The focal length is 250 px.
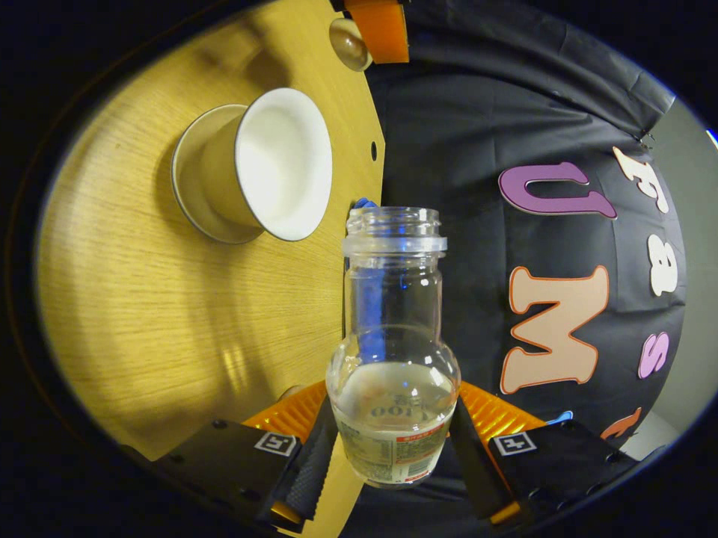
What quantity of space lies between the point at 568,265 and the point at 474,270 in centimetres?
27.5

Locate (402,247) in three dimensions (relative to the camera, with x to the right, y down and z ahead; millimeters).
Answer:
(15, -9, 84)

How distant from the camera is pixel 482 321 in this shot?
1.656 ft

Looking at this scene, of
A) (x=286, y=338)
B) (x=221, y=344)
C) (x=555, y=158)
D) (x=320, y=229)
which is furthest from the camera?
(x=555, y=158)

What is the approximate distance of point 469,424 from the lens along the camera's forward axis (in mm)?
77

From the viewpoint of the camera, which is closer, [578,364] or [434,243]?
[434,243]

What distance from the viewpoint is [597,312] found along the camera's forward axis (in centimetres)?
38.6

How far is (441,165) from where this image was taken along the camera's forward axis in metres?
0.61

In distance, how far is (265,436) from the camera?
0.07m

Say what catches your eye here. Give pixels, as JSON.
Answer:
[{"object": "teacup", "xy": [284, 164]}, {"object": "clear water bottle", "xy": [394, 351]}]

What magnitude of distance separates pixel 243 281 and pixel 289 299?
7.4cm

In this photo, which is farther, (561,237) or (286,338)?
(561,237)

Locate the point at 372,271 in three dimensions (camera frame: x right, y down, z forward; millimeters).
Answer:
(5, 1, 88)

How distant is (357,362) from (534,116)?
101.7cm

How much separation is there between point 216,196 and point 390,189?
2.006 ft

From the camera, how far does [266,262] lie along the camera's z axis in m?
0.20

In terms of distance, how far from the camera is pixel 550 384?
39.6 centimetres

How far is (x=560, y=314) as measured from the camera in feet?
1.42
